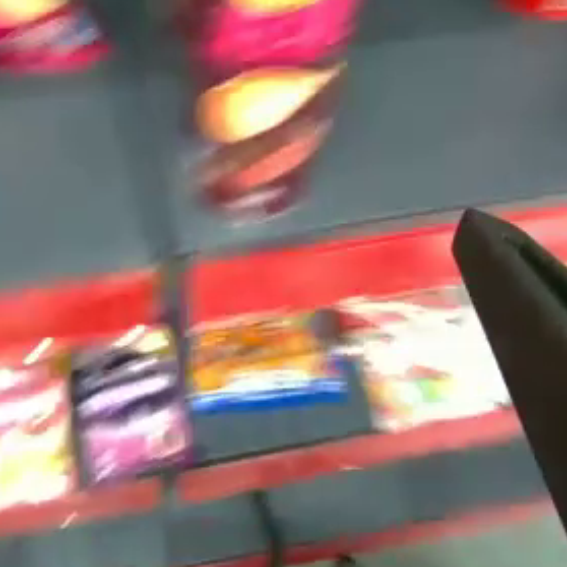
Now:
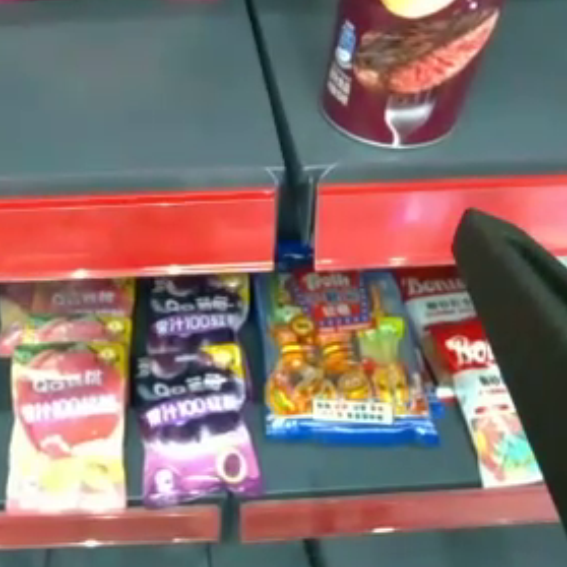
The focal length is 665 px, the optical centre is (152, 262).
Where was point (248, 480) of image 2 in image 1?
[185, 450]
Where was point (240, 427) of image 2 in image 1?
[173, 405]
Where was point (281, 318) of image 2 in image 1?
hidden
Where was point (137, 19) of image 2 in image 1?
[23, 98]
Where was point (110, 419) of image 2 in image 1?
[53, 414]
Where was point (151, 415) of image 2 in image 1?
[90, 404]
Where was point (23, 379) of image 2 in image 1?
out of view
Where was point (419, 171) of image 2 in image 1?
[272, 248]
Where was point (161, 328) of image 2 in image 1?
hidden
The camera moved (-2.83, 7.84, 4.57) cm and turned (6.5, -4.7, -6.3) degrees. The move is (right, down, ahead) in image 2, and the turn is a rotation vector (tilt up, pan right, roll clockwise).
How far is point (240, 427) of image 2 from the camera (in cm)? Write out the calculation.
Match in image 1: (173, 405)
Lens distortion: small
Without the rotation = (173, 405) rotated by (-6.5, 4.7, 6.3) degrees = (209, 492)
Shift in y = 492 − 427 = 65 px
Pixels from centre = 492 − 262 = 230 px
Depth = (focal length × move down − pixels from centre × move ahead) ÷ shift = (665 × 7.84 − 230 × 4.57) ÷ 65 = (5213.6 − 1051.1) ÷ 65 = 4162.5 ÷ 65 = 64.0 cm
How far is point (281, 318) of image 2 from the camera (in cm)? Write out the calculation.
Match in image 1: hidden, so can't triangulate
Depth ≈ 69.2 cm
